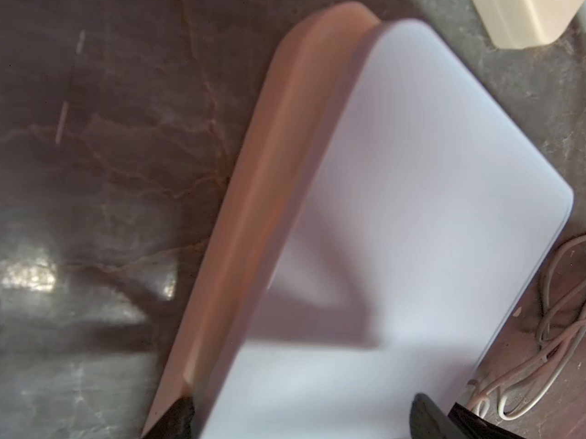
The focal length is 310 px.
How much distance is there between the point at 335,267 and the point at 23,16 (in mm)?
90

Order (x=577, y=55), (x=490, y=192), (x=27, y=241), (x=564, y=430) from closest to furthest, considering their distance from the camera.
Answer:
(x=27, y=241) < (x=490, y=192) < (x=577, y=55) < (x=564, y=430)

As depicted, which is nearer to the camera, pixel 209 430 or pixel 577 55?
pixel 209 430

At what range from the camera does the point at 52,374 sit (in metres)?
0.10

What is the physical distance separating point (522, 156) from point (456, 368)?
87 mm

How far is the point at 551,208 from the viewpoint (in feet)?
0.40

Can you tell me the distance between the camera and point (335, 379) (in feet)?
0.34

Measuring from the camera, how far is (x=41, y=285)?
8.6 centimetres

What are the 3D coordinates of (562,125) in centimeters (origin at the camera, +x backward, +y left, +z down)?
(-16.3, -14.4, -4.7)

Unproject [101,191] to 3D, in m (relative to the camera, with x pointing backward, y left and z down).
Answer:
(-0.085, 0.051, -0.007)

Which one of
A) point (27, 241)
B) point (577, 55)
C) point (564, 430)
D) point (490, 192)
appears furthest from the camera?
point (564, 430)

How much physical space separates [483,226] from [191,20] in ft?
0.36

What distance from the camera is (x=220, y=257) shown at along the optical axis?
93 mm

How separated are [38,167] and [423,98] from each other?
0.10 m

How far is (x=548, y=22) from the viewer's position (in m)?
0.11

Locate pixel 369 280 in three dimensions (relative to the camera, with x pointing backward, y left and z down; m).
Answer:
(-0.096, -0.024, 0.018)

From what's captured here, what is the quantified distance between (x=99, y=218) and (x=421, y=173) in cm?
9.2

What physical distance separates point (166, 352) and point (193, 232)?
0.143ft

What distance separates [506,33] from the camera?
0.378ft

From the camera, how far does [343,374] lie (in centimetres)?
10.4

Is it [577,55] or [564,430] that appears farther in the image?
[564,430]

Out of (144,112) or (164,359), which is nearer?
(144,112)

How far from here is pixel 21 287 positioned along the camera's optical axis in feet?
0.28
